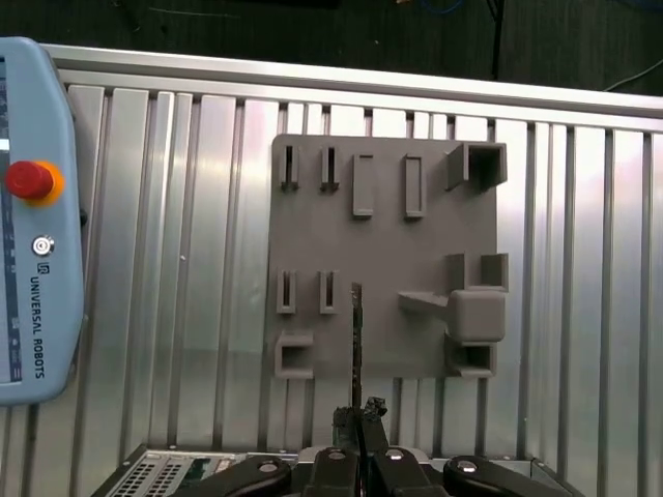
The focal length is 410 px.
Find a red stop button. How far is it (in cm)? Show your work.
Location: (28, 180)
Endpoints: (29, 162), (29, 199)
Apparent size = 199 - 162 = 37 px
Physical size: about 2.8 cm
Depth = focal length * physical size / apparent size = 410 * 2.8 / 37 = 31.0 cm
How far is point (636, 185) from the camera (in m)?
0.395
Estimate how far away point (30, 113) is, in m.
0.322
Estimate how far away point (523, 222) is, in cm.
38.5
